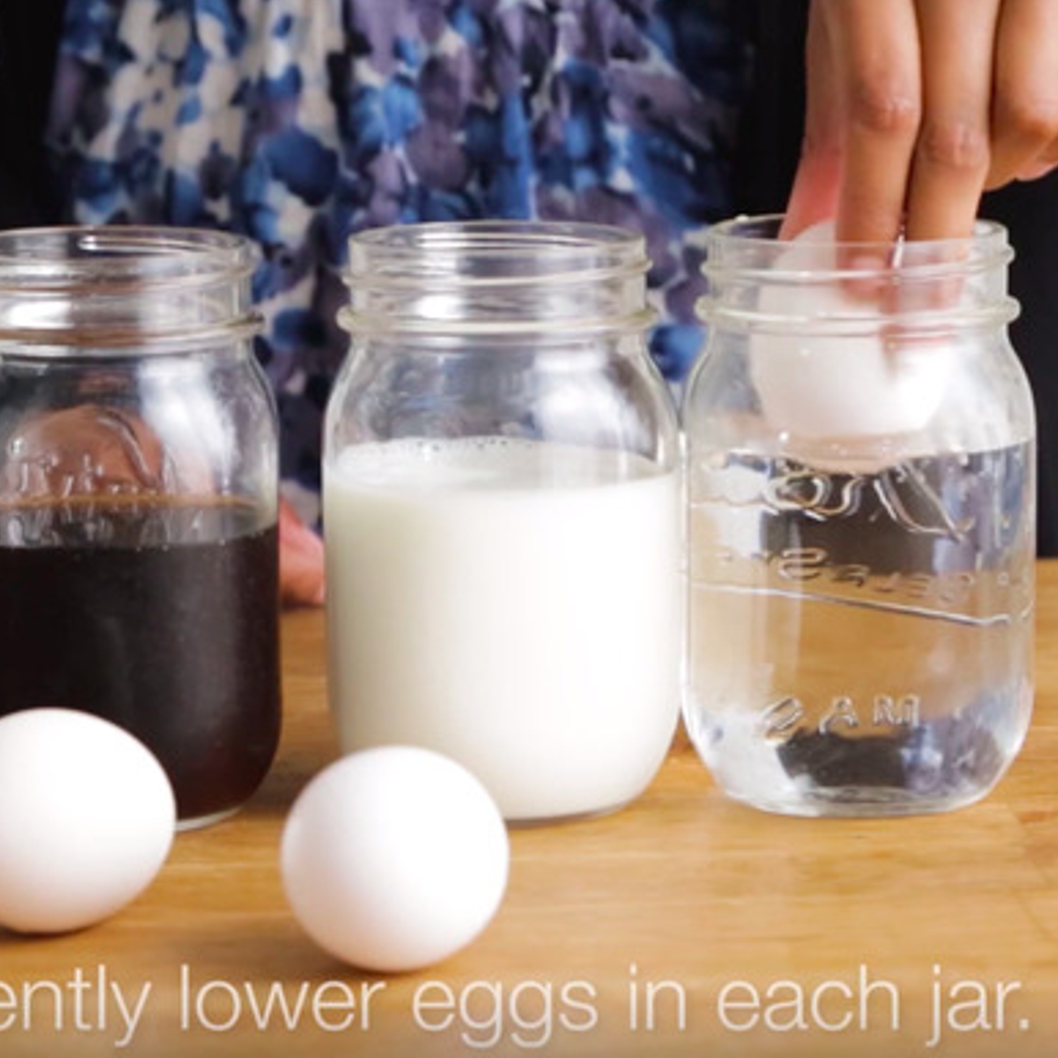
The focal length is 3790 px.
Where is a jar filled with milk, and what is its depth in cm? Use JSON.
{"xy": [505, 513], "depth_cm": 82.5}
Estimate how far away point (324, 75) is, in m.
1.114
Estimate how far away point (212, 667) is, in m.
0.840
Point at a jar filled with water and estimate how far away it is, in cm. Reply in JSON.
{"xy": [856, 522], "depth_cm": 84.2}
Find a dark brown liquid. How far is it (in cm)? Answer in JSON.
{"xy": [116, 631], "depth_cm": 83.1}
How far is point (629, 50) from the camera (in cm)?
110.7
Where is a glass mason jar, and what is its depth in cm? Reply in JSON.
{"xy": [108, 497], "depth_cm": 84.9}
